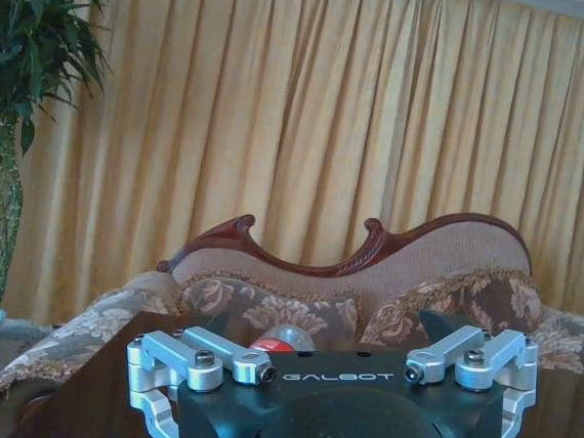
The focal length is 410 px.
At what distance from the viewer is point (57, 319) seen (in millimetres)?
2228

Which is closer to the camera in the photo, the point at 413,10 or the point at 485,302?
the point at 485,302

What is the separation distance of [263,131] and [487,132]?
1339 millimetres

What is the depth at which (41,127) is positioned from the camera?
2.128 m

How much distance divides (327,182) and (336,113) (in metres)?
0.396

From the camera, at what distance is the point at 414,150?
2.357m

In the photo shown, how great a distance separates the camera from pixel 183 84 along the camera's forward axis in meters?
2.203

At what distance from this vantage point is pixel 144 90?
2.190m

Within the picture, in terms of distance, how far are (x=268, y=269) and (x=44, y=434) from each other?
1426 millimetres

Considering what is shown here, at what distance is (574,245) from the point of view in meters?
2.456

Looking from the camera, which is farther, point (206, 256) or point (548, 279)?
point (548, 279)

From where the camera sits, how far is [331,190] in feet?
7.602

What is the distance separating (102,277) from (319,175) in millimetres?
1321

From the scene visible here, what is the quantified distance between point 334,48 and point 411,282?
1377mm

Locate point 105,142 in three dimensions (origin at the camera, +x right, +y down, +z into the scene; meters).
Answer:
(-0.994, -0.407, 2.180)

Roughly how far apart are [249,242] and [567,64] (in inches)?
87.69

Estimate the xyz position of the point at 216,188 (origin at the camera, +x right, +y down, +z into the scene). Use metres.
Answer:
(-0.419, -0.169, 2.277)

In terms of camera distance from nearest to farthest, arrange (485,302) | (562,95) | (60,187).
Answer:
(485,302), (60,187), (562,95)

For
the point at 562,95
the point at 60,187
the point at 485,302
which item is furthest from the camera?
the point at 562,95

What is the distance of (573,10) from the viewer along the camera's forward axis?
2308mm

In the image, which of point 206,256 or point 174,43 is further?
point 174,43

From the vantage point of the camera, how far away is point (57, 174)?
7.070ft

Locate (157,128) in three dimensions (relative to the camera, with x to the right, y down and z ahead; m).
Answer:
(-0.726, -0.490, 2.208)
